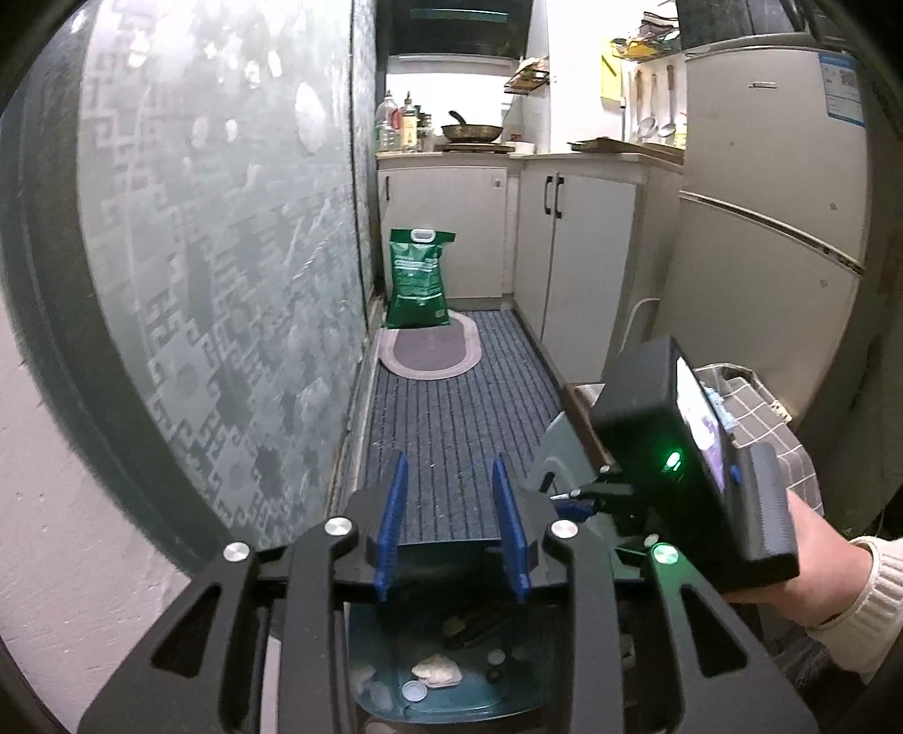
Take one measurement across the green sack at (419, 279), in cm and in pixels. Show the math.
Physical span ≈ 41.4 cm
Edges: (418, 326), (422, 229)
Span in pixels = sqrt((422 - 418)^2 + (326 - 229)^2) = 97 px
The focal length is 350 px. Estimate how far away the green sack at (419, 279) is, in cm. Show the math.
Depth = focal length * physical span / span in pixels = 350 * 41.4 / 97 = 149.4 cm
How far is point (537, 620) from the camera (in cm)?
35.7
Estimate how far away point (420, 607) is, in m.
0.465
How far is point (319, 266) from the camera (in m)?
0.594
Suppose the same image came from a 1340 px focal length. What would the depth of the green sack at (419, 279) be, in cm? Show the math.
Depth = focal length * physical span / span in pixels = 1340 * 41.4 / 97 = 571.9 cm
